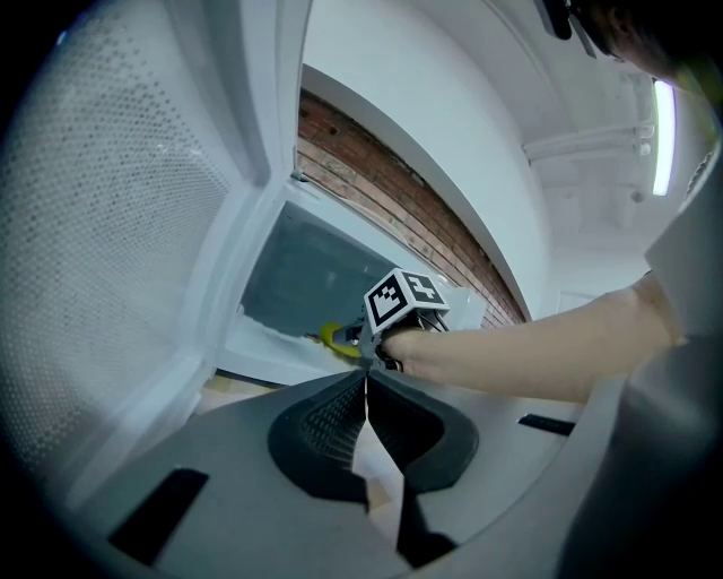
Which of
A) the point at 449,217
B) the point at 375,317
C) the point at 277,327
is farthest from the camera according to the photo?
the point at 449,217

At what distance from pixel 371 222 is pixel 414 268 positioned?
0.097 meters

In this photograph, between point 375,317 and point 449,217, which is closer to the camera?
point 375,317

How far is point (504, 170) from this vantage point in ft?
2.408

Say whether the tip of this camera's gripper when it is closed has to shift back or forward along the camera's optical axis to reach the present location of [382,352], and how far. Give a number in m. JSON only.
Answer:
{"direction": "forward", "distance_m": 0.107}

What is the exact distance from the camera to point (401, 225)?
0.598 m

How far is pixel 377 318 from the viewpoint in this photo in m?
0.210

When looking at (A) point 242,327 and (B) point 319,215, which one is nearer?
(B) point 319,215

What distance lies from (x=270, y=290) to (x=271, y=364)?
0.145 metres

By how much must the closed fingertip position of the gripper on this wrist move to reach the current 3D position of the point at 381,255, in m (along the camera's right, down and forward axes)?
(0.016, -0.097, 0.113)

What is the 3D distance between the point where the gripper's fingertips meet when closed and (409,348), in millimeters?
99

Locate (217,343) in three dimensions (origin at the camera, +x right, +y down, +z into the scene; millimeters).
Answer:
(-149, 57, 140)

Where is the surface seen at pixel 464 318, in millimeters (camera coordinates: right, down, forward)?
(196, 58, 299)

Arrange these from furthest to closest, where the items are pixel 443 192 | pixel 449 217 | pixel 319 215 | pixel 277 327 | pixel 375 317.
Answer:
pixel 449 217 → pixel 443 192 → pixel 277 327 → pixel 375 317 → pixel 319 215

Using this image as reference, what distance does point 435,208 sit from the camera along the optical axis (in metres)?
0.662

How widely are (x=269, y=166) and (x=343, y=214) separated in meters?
0.103

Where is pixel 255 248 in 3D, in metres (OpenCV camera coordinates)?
(-0.107, -0.040, 0.152)

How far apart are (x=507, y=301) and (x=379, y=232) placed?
5.228ft

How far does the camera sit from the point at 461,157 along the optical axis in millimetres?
527

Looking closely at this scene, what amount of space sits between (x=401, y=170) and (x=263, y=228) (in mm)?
613

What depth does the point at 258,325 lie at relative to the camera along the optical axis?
26.9cm

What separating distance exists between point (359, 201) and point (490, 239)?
0.662 m

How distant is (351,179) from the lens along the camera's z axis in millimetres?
487

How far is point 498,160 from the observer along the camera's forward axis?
69.4 centimetres

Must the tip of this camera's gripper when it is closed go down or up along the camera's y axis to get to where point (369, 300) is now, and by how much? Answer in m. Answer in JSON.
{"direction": "up", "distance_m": 0.037}

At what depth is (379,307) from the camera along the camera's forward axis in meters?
0.215

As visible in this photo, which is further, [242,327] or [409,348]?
[242,327]
